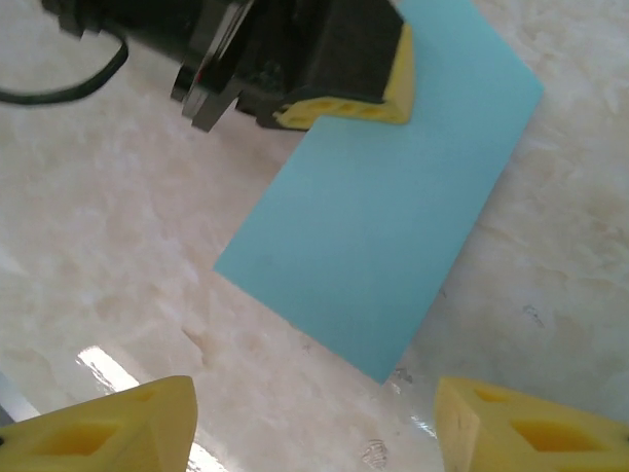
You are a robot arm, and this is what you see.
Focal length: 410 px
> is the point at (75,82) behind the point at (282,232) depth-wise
yes
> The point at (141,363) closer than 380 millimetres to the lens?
yes
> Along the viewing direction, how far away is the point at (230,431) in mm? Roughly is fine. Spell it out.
two hundred thirteen millimetres
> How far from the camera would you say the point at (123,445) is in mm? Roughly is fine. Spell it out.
sixty-one millimetres
